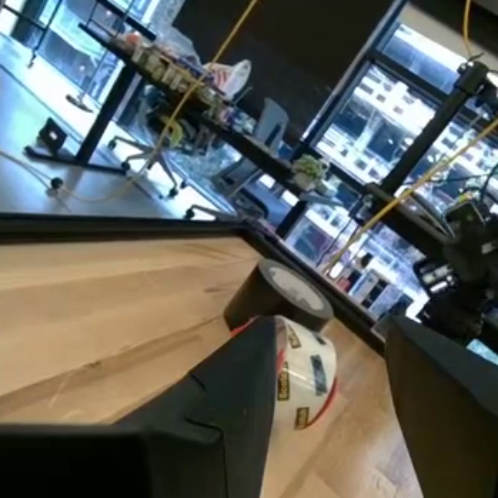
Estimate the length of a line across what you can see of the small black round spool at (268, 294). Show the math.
Actual size ~ 11.0 cm
Endpoints: (236, 294), (323, 295)
Apparent size = sqrt((323 - 236)**2 + (295 - 294)**2) = 87 px
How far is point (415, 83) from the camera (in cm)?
363.2
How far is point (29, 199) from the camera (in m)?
2.410
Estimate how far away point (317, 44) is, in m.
3.715
